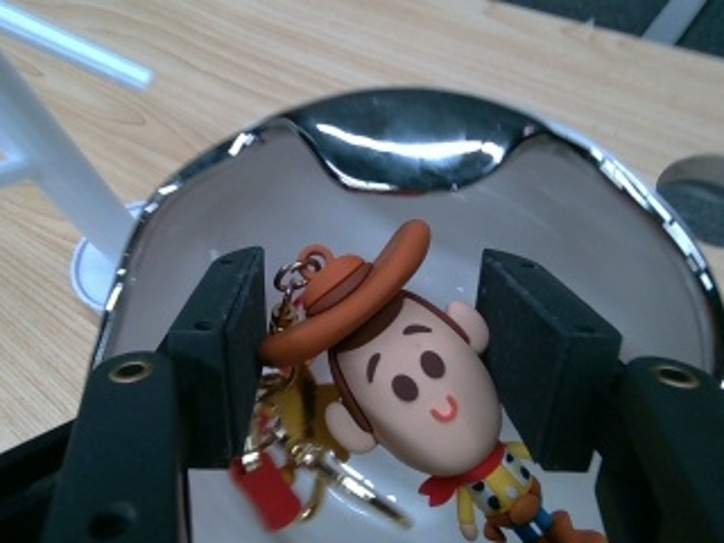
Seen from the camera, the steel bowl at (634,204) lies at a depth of 98 mm.
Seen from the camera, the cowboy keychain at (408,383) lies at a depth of 77 mm.
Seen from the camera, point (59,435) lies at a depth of 67 mm.
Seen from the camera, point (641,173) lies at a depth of 226 mm.
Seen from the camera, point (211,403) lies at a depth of 72 mm.
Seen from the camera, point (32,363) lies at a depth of 207 mm.
